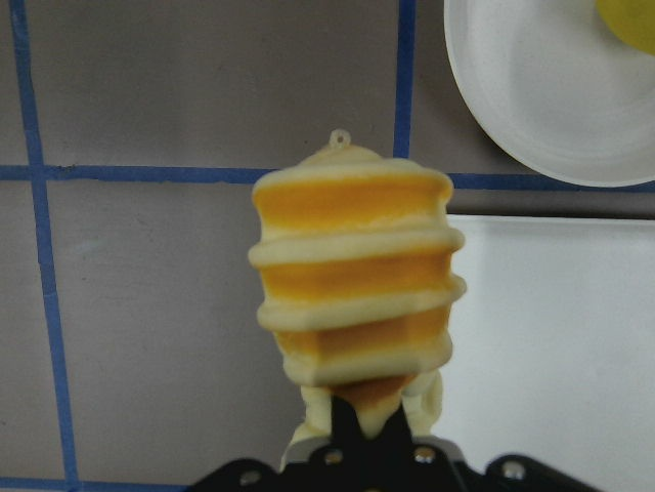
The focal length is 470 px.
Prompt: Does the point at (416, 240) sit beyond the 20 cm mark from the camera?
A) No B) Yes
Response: A) No

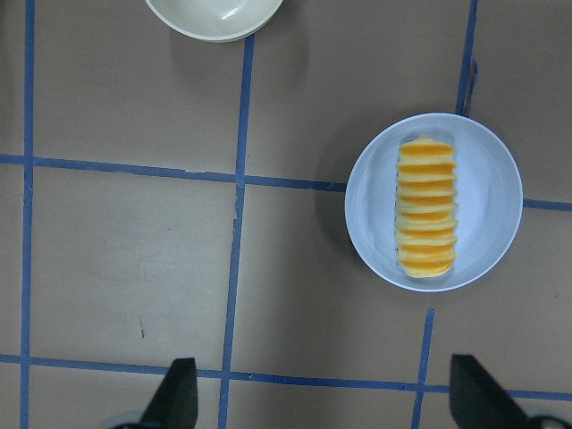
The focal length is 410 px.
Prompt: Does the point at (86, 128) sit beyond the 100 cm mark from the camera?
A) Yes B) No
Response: B) No

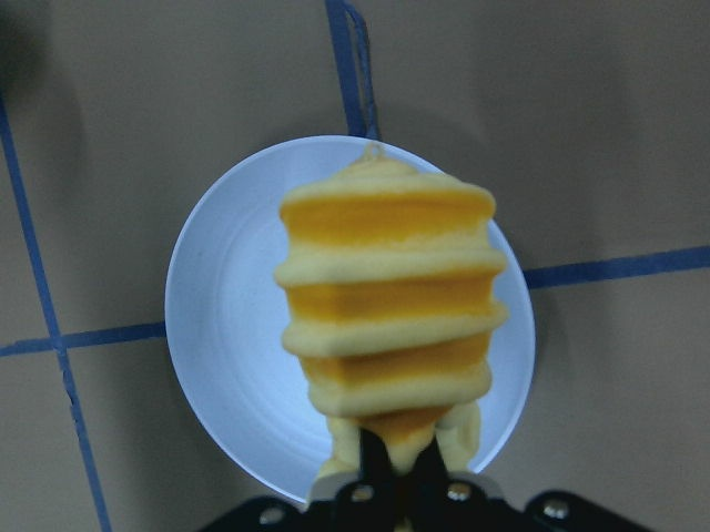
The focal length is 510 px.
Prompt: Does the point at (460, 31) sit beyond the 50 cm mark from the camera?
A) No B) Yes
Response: A) No

